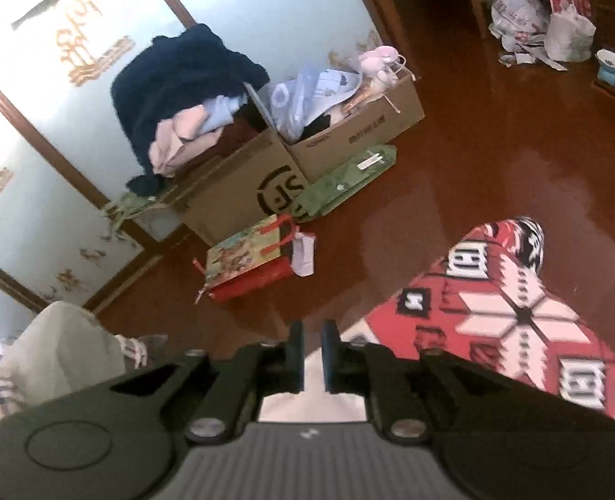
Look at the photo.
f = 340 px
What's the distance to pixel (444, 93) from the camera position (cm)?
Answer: 116.4 centimeters
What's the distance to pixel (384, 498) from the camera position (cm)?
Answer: 3.8 centimeters
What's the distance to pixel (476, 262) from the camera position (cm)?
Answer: 23.7 centimeters
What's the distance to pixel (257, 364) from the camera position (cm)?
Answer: 8.5 centimeters
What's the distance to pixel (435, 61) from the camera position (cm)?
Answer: 131.9 centimeters
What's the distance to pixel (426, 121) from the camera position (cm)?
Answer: 110.7 centimeters
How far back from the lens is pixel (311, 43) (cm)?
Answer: 111.2 centimeters
